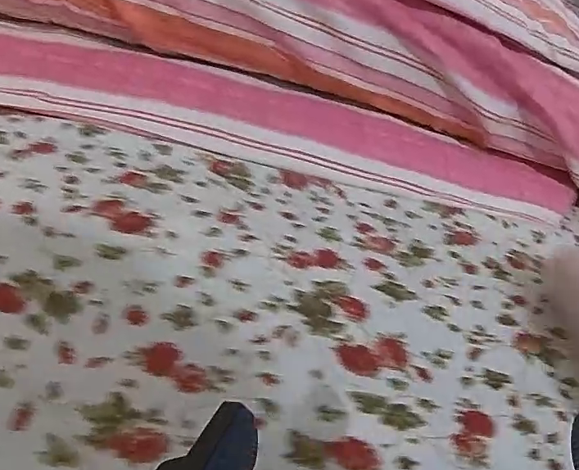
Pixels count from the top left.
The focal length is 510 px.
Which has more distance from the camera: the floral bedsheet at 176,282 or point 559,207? Point 559,207.
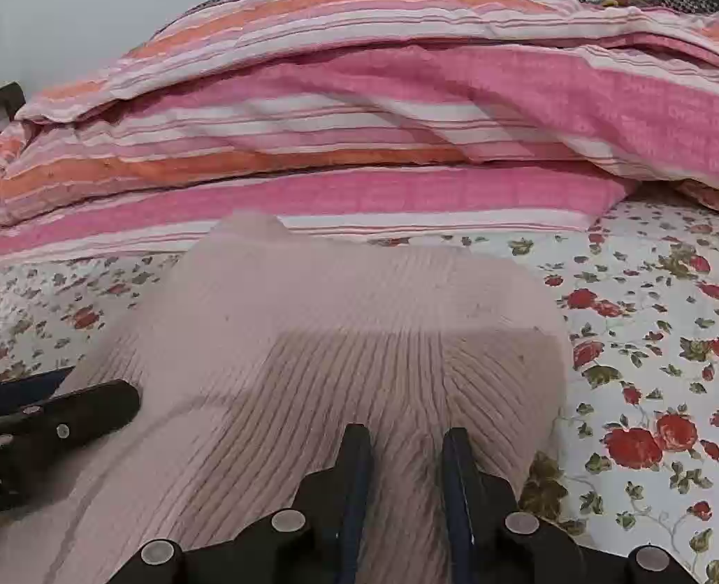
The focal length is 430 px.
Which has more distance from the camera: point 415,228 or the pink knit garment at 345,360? Point 415,228.
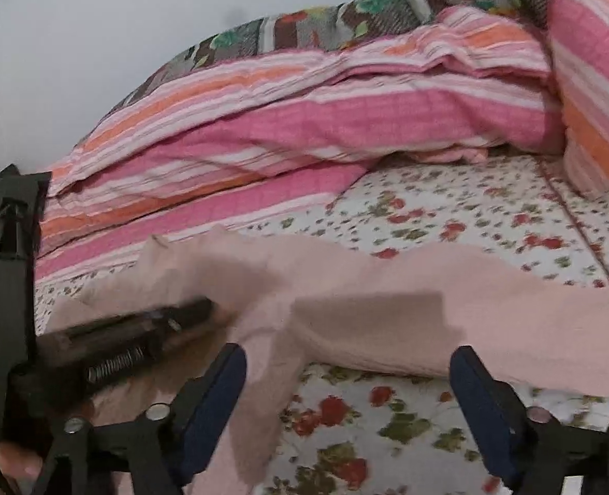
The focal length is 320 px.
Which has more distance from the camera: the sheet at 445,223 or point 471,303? The sheet at 445,223.
